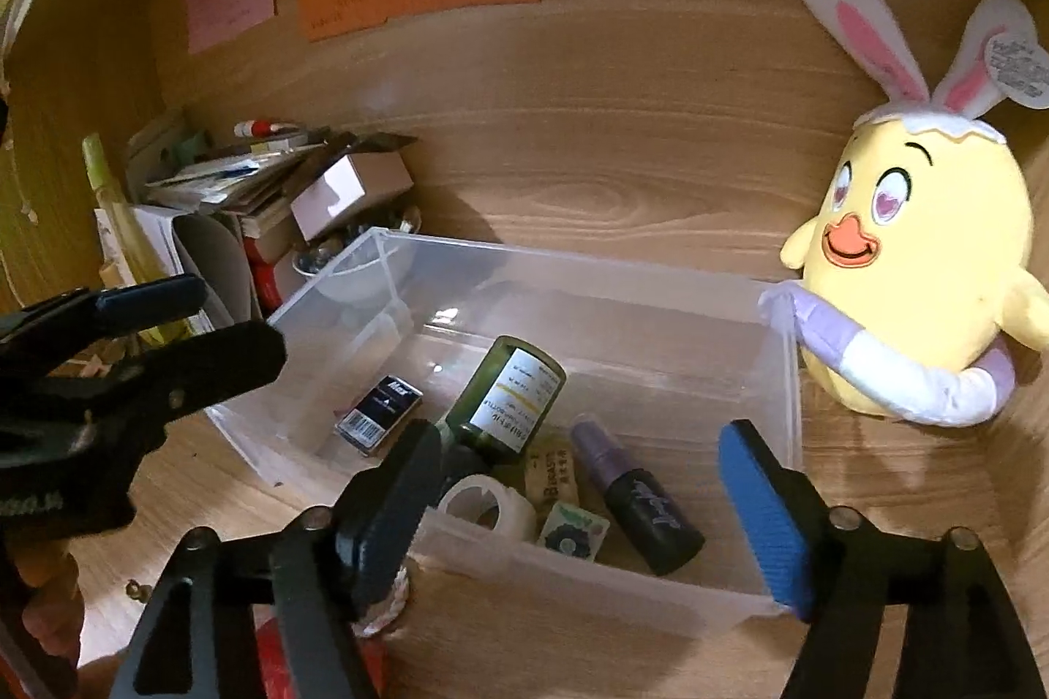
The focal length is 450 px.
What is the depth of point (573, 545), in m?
0.170
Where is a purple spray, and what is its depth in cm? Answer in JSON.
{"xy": [644, 501], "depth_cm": 17.6}
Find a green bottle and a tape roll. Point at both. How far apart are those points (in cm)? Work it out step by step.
Green bottle: at (505, 398), depth ≈ 20.0 cm
Tape roll: at (487, 504), depth ≈ 18.1 cm
Offset in the image plane ≈ 4.5 cm
Depth offset = 20.0 − 18.1 = 1.9 cm
Distance = √(offset in the image plane² + depth offset²) = √(4.5² + 1.9²) = 4.9 cm
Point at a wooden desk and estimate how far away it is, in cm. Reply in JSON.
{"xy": [659, 691], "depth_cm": 13.2}
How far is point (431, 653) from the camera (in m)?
0.146
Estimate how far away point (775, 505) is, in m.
0.079
